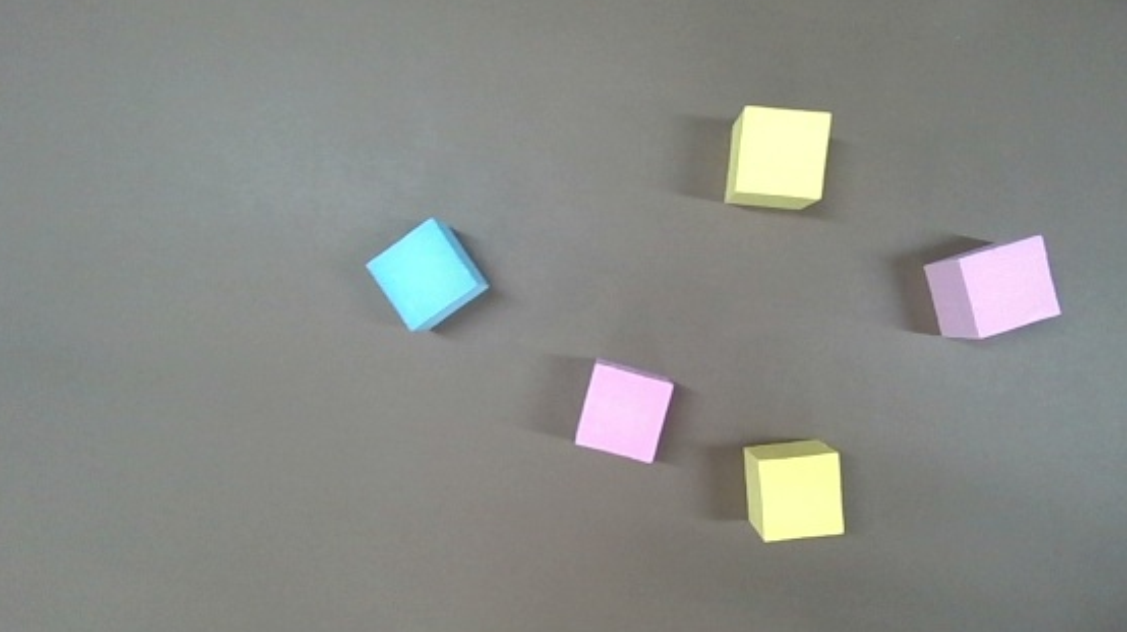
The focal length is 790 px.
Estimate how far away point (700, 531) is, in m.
0.654
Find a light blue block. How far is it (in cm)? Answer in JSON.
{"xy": [428, 277], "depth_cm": 57.7}
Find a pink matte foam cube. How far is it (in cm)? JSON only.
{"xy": [993, 289], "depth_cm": 56.1}
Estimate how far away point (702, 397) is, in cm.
64.2
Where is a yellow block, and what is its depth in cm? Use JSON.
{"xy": [776, 145], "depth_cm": 55.6}
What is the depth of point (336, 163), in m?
0.630
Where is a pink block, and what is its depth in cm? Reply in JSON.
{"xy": [627, 401], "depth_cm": 58.4}
